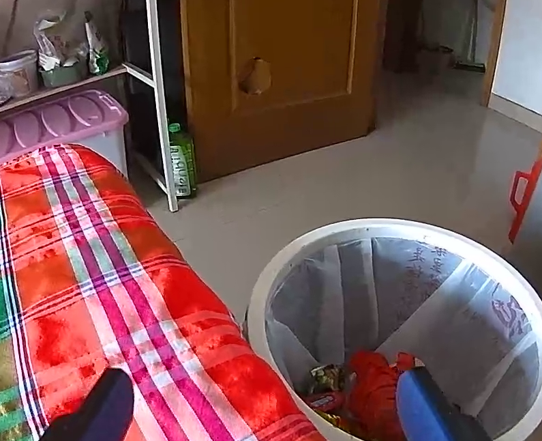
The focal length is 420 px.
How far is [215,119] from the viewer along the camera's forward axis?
1260mm

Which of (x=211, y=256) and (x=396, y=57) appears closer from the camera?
(x=211, y=256)

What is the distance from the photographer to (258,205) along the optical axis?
1249mm

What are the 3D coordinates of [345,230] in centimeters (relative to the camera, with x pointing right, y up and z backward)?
(6.6, -0.8, -36.9)

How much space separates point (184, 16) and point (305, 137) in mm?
635

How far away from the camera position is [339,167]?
57.56 inches

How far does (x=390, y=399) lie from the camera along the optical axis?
0.308m

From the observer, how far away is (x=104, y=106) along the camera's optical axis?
1.087 m

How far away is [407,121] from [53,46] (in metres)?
1.534

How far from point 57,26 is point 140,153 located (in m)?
0.546

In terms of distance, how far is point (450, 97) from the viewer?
91.51 inches

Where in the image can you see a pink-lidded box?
[31,125]

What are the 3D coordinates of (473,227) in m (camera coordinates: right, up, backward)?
(0.631, -0.012, -1.203)

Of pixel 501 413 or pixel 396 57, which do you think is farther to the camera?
pixel 396 57

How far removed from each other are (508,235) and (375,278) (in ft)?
3.332

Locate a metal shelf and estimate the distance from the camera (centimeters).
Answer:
(153,24), 90.3 centimeters

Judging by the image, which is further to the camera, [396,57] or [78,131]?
[396,57]

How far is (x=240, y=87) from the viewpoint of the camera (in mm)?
1251

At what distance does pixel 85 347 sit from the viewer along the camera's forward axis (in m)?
0.200
